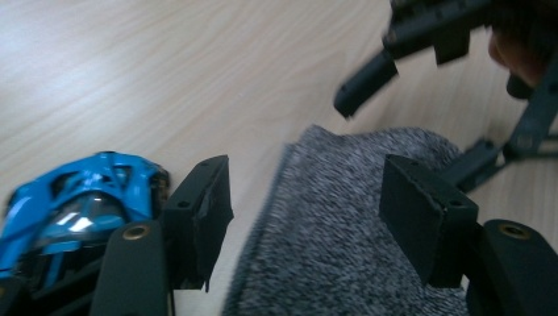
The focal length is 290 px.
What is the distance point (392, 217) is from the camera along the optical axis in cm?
8.4

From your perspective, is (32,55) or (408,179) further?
(32,55)

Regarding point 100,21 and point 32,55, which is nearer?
point 32,55

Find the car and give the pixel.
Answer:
[79,203]

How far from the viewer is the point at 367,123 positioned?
0.216 metres

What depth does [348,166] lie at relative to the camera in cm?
17.5

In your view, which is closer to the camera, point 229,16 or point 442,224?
point 442,224

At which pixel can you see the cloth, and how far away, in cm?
[341, 231], 14.1 cm

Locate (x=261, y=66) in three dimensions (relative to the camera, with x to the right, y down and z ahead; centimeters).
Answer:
(-1.6, -7.8, 24.4)

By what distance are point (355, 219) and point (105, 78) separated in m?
0.210

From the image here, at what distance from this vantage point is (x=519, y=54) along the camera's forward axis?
140 millimetres

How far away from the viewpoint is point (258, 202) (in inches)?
6.70

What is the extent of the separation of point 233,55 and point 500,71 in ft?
0.839

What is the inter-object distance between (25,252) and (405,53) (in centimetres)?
19.8

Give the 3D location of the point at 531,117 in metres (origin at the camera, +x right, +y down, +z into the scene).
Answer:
(0.101, -0.016, 0.114)

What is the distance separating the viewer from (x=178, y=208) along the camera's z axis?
0.069m

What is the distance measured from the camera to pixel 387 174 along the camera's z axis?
3.51 inches

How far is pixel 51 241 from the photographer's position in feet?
0.386

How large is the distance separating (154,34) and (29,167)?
5.96 inches
